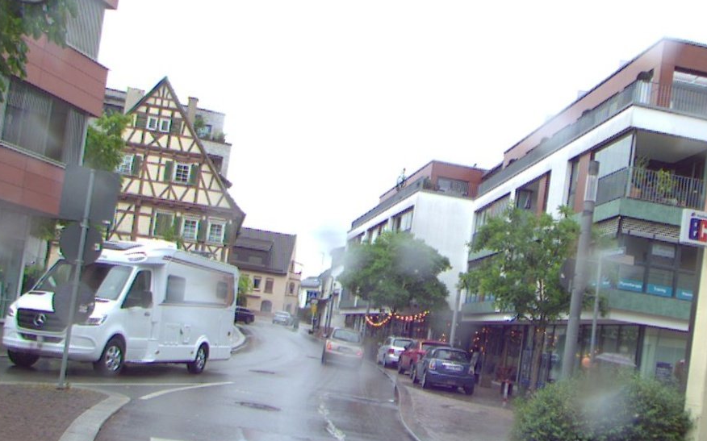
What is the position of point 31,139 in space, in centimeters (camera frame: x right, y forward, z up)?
(-875, 2248, 206)

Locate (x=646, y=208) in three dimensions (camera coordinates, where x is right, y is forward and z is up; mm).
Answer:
(9677, 26188, 358)

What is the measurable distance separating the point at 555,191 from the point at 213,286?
1821 cm

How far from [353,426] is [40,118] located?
1425 cm

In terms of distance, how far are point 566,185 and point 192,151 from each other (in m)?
22.7

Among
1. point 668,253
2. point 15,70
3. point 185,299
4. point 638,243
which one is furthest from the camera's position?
point 638,243

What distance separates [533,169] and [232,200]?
1776 cm

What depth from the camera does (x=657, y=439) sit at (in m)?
10.1

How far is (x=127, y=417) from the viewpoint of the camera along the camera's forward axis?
393 inches

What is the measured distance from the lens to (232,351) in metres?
20.5

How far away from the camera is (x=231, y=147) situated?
74211 mm

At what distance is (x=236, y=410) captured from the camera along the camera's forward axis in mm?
12283

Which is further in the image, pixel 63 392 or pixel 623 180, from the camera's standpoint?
pixel 623 180

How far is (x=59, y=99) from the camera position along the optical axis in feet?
70.0

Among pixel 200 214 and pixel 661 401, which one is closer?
pixel 661 401

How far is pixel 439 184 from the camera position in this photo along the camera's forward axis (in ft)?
172

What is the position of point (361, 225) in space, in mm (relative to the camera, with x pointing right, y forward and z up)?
(685, 63858, -452)

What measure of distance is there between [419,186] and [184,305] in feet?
103

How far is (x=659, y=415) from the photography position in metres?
10.2

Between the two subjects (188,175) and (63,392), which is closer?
(63,392)

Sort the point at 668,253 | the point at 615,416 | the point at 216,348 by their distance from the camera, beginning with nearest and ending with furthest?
the point at 615,416 → the point at 216,348 → the point at 668,253

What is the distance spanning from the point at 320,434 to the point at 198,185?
36188 mm

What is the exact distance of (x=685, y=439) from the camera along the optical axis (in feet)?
33.7
